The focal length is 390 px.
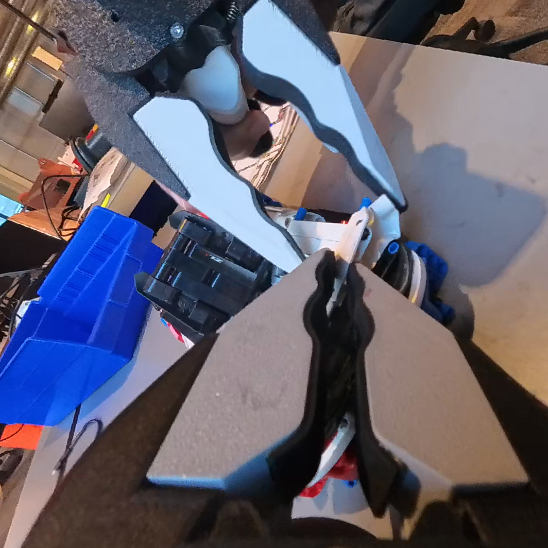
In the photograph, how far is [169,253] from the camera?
199mm

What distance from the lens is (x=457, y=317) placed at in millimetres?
150

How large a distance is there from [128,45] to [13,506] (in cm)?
233.3

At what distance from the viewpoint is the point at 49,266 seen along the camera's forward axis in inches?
35.79

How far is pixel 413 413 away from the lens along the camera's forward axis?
7.0 cm

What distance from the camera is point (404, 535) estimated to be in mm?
125

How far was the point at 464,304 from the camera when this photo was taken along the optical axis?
0.150 meters

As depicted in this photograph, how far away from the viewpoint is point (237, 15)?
174mm

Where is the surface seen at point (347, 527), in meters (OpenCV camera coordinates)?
(0.030, 0.102, 0.147)

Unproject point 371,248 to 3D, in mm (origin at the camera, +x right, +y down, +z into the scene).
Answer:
(40, -10, 151)

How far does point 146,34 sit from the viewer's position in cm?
17.3

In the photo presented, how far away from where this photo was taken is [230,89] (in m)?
0.198

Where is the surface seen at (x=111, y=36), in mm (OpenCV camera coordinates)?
(-61, -92, 176)
